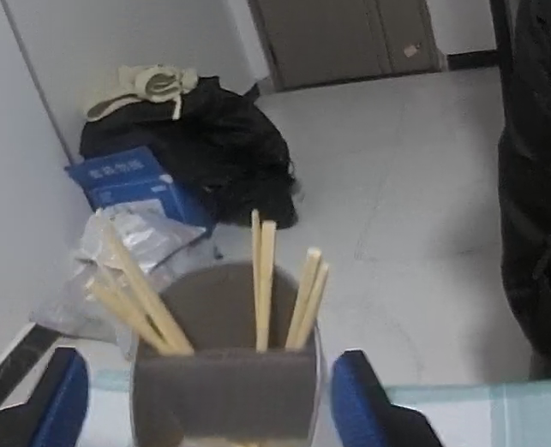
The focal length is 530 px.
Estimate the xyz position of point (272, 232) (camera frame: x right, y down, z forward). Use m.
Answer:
(-0.001, 0.005, 0.270)

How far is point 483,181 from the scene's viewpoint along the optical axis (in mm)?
1428

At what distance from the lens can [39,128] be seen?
1303 millimetres

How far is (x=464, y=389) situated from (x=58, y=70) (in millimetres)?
1376

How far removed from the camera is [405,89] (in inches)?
87.96

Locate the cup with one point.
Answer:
(242,442)

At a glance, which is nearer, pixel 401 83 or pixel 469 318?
pixel 469 318

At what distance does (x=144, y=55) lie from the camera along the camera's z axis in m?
1.77

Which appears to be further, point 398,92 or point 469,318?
point 398,92

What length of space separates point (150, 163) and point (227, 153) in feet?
0.69

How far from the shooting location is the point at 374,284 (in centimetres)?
118.2

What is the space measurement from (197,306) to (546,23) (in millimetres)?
333

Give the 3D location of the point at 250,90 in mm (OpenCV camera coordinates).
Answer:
(-117, -669, 2602)

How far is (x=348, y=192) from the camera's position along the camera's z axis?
1.59m

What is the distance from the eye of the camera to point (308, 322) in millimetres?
253

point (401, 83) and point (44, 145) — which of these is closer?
point (44, 145)

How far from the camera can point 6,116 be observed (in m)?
1.19

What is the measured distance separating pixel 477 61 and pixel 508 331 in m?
1.70
